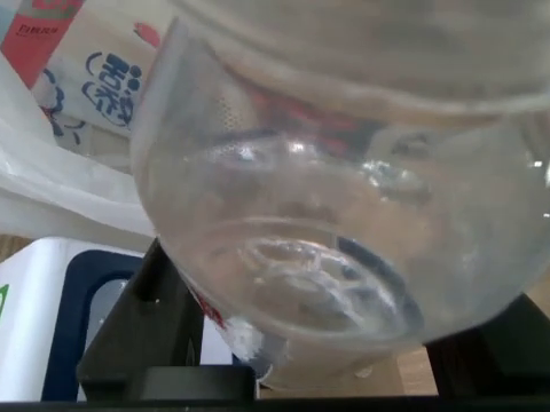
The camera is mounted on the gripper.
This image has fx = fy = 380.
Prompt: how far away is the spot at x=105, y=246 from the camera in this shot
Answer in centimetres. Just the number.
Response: 16.3

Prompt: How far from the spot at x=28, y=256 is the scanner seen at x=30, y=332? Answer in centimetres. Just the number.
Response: 3.3

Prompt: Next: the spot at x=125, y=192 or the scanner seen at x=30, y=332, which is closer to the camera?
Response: scanner seen at x=30, y=332

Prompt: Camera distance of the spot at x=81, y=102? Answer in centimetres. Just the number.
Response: 24.9

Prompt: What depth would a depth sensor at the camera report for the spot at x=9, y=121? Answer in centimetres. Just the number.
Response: 13.0

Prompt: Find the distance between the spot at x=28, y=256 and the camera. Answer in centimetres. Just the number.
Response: 15.1

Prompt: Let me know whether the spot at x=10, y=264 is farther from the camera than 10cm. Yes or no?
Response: Yes.

